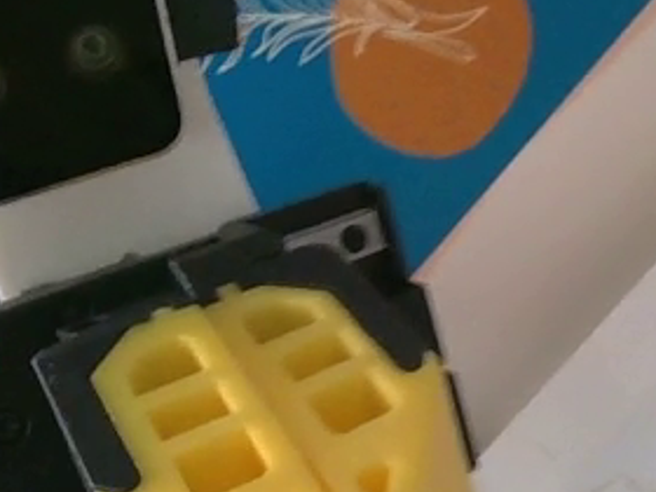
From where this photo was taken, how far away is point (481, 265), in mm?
approx. 762 millimetres
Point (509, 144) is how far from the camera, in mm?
approx. 736 millimetres
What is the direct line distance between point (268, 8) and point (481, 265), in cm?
approx. 26.3 centimetres
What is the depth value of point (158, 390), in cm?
approx. 13.6 centimetres
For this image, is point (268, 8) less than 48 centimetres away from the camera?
nope
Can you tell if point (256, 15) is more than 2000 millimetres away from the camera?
nope
